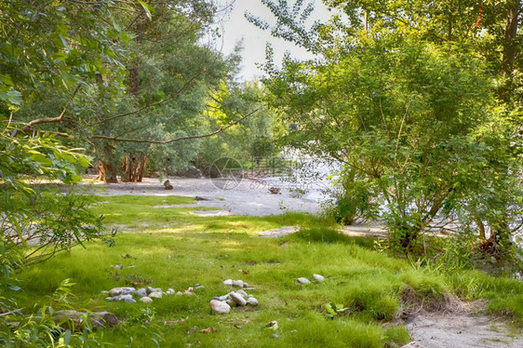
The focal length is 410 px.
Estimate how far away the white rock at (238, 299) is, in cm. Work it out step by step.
Endpoints: (230, 292), (245, 305)
True span ~ 26.2 cm
Span in pixels = sqrt((245 - 230)**2 + (305 - 292)**2) = 20 px
Depth = focal length * true span / span in pixels = 410 * 26.2 / 20 = 537.1 cm
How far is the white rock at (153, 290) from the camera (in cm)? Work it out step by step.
Endpoints: (146, 292), (161, 289)
True span ~ 20.7 cm
Span in pixels = sqrt((161 - 146)**2 + (292 - 289)**2) = 15 px
Depth = focal length * true span / span in pixels = 410 * 20.7 / 15 = 565.8 cm
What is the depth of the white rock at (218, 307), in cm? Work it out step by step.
Endpoints: (209, 305), (230, 307)
True span ~ 26.6 cm
Span in pixels = sqrt((230 - 209)**2 + (307 - 305)**2) = 21 px
Depth = focal length * true span / span in pixels = 410 * 26.6 / 21 = 519.3 cm
